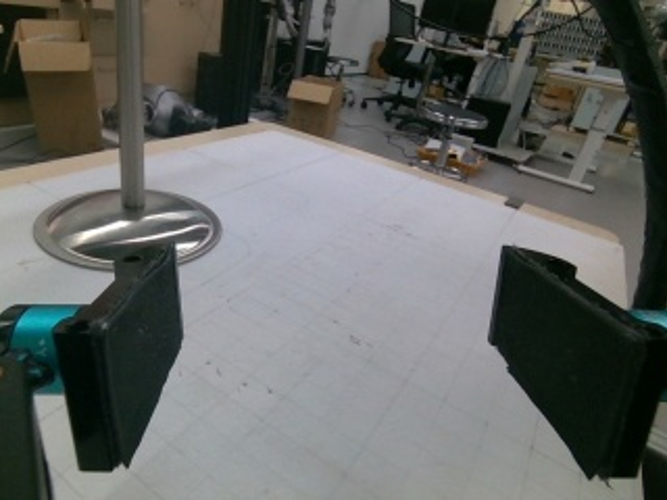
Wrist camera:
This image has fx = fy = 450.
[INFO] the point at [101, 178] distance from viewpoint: 0.444 metres.
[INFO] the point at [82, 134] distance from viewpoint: 2.123 metres.
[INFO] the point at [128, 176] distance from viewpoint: 0.343 metres.
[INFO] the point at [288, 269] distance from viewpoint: 0.357 metres.
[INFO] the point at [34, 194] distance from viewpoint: 0.386 metres.
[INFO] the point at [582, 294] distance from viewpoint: 0.081 metres.
